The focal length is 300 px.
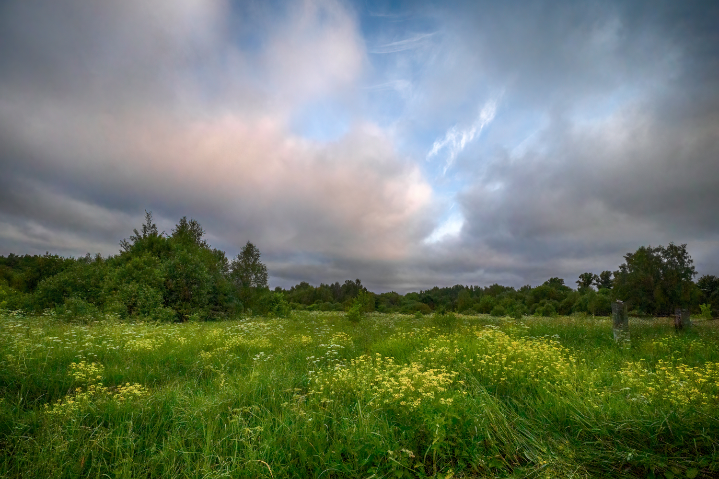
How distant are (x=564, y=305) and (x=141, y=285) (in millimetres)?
52569

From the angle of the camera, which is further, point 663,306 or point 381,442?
point 663,306

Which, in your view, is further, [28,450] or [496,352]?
[496,352]

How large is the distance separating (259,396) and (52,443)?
7.88ft

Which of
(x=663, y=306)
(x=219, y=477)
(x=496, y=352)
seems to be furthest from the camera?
(x=663, y=306)

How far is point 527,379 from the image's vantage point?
16.7 feet

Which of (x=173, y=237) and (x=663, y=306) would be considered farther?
(x=173, y=237)

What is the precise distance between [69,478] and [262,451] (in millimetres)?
1948

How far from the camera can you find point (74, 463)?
3285 mm

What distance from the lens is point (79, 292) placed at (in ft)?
67.5

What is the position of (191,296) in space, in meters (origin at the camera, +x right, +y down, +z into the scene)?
(-12.94, 4.40, 23.41)

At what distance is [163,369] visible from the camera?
21.9ft

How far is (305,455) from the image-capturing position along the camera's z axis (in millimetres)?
3359

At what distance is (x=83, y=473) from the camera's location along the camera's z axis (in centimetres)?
326

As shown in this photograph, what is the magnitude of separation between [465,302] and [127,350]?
58.7 m

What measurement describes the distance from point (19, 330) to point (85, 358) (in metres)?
4.57

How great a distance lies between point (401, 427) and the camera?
3.68 metres

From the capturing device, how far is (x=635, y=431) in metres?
3.46

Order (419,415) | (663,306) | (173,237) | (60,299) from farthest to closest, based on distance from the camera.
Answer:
(173,237) > (60,299) > (663,306) > (419,415)

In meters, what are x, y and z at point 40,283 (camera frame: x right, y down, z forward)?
(-21.65, 2.98, 20.72)

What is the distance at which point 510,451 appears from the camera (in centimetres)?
343

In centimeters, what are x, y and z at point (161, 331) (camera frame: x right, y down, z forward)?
(-693, 323, 1066)

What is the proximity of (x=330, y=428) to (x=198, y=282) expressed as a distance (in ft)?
77.5
